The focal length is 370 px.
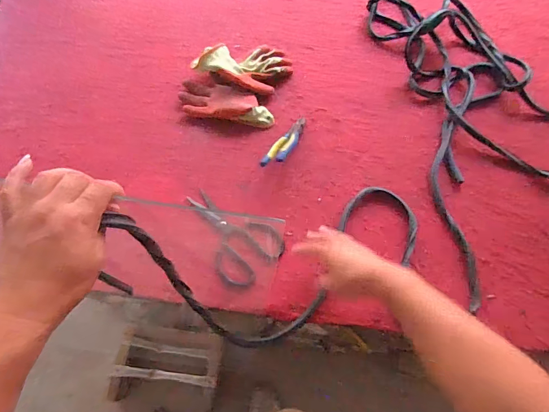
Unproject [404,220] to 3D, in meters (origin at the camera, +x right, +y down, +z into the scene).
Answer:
(0.265, 0.029, 0.764)

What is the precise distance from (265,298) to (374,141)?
17.00 inches

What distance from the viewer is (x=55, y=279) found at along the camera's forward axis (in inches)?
13.33

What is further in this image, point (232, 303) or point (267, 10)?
point (267, 10)

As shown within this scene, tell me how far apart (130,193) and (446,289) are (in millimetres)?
650

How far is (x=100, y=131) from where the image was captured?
2.656 ft

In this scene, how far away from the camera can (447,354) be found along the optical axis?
43.0cm

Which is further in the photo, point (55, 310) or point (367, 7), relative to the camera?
point (367, 7)

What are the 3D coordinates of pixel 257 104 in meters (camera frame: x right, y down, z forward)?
(-0.041, -0.235, 0.845)

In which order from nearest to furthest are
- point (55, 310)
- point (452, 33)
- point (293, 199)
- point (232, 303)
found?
point (55, 310) → point (232, 303) → point (293, 199) → point (452, 33)

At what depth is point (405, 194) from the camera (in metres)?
0.788

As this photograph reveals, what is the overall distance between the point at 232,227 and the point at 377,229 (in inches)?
11.80

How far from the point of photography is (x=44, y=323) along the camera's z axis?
1.088 feet

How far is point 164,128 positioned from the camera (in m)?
0.837

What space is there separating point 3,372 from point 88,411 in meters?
1.311

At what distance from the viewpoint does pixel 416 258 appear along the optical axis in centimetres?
74.4

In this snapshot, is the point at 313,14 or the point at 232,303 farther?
the point at 313,14

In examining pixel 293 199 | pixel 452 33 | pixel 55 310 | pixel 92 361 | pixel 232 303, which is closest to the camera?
pixel 55 310

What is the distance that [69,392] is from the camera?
1348mm

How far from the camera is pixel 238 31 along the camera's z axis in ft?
3.170

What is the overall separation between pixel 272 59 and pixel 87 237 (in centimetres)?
69.2

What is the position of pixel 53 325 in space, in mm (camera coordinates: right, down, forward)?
(-206, 111, 340)

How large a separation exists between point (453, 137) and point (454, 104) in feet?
0.332
